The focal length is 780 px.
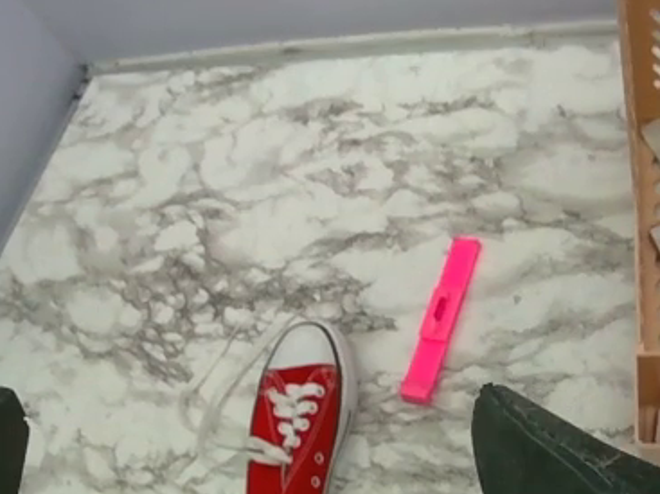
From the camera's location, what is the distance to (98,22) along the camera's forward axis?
1049 mm

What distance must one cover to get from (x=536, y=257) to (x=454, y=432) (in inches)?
6.65

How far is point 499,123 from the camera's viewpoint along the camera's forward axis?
30.66 inches

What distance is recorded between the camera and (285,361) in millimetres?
666

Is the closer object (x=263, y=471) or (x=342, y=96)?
(x=263, y=471)

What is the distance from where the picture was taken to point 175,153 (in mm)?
933

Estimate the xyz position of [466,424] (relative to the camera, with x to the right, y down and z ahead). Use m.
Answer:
(0.108, 0.143, 0.624)

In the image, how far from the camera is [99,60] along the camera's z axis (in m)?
1.112

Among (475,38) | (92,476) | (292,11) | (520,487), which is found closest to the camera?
(520,487)

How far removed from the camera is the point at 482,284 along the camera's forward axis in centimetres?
68.9

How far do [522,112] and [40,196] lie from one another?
0.603 metres

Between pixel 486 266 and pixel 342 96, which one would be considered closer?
pixel 486 266

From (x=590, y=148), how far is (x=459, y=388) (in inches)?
9.98

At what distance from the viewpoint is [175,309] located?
2.634ft

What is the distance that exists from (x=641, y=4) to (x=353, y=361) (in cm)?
35.8

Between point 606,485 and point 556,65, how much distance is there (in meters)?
0.751

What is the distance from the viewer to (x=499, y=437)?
5.20 inches

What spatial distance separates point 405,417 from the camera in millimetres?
647

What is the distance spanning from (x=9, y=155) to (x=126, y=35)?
0.227 meters

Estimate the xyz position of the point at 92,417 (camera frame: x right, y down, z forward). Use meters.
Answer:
(-0.241, 0.174, 0.767)

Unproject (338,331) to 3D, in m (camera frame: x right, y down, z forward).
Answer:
(0.007, 0.076, 0.694)

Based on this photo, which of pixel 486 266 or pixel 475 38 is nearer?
pixel 486 266

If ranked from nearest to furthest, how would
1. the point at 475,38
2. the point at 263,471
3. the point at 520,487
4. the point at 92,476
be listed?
the point at 520,487 → the point at 263,471 → the point at 92,476 → the point at 475,38
